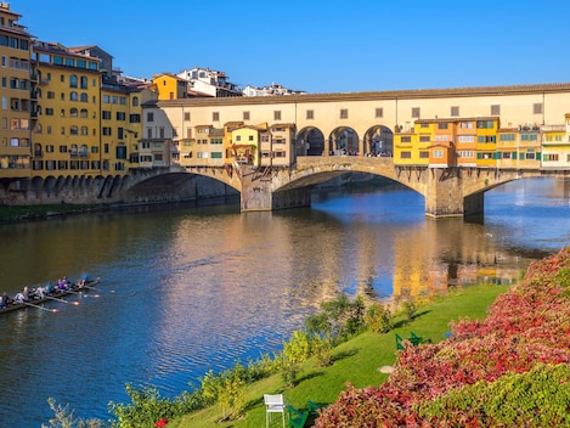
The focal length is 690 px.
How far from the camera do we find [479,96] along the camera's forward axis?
6062cm

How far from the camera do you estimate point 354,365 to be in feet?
58.2

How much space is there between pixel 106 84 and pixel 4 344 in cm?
5466

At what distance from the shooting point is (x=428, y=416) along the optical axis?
9.62m

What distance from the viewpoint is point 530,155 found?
188 ft

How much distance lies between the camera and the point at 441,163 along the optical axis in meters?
60.1

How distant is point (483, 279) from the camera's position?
35097mm

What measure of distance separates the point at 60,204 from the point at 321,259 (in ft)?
117

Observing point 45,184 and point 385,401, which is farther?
point 45,184

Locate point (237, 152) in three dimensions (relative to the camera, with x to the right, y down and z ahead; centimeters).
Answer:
(-490, -635, 7068)

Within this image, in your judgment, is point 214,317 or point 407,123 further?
point 407,123

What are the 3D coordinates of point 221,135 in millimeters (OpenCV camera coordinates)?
(-6662, -8263, 71988)

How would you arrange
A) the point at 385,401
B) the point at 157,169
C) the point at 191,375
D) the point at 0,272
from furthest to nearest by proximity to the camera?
the point at 157,169 > the point at 0,272 > the point at 191,375 > the point at 385,401

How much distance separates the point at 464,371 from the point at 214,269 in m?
28.4

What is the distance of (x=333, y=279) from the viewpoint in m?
35.8

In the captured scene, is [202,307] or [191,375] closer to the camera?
[191,375]

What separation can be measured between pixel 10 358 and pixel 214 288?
12.5 m

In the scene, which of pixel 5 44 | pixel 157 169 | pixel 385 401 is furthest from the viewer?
pixel 157 169

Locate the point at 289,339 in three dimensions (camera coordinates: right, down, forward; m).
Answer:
(0.17, 4.43, 24.25)

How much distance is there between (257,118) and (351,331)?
167ft

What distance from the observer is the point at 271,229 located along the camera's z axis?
185ft

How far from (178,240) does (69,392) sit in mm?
30597

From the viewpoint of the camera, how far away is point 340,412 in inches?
402
